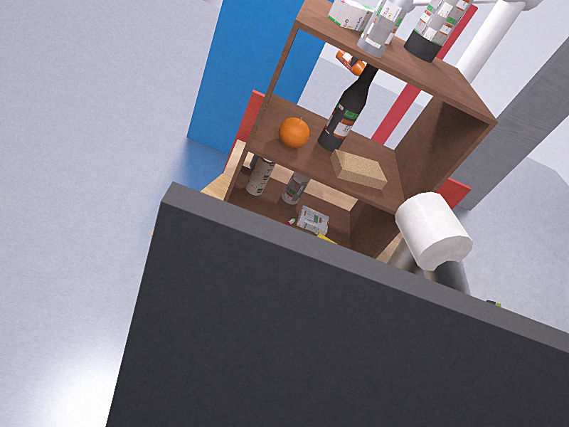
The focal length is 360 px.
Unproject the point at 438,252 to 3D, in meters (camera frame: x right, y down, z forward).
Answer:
(0.271, 0.068, 0.636)

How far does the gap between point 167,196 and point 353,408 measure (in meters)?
0.28

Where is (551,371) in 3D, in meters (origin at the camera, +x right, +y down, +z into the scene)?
(0.203, 0.121, 0.275)

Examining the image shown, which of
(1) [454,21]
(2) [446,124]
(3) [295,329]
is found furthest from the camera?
(2) [446,124]

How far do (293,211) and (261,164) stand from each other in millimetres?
192

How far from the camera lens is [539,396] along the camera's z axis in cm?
29.9

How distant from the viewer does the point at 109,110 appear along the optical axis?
2302 mm

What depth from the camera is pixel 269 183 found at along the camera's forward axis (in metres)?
1.18

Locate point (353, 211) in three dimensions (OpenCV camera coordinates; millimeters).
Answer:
(233, -6, 1212)

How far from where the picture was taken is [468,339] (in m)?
0.26

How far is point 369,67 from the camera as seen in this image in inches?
31.28

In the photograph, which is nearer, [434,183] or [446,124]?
[434,183]

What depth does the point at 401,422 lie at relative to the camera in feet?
1.18

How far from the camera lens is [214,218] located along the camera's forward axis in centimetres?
21.2

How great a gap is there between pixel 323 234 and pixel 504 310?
82.9 cm

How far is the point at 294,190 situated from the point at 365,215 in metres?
0.23

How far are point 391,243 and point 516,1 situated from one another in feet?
2.45

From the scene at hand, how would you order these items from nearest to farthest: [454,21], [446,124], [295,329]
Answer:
[295,329] → [454,21] → [446,124]

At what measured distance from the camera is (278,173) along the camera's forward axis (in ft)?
4.16

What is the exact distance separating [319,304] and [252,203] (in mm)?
840

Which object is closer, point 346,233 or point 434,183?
point 434,183

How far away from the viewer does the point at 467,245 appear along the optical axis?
24.98 inches
